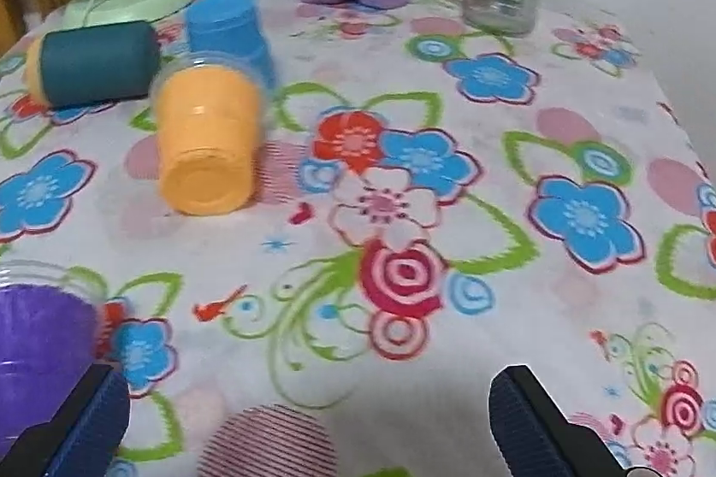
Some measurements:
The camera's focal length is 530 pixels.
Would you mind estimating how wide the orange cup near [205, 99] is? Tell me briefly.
6.1 cm wide.
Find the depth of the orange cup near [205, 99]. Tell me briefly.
Estimated at 29.3 cm.
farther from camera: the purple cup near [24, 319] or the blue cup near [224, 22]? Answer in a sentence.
That's the blue cup.
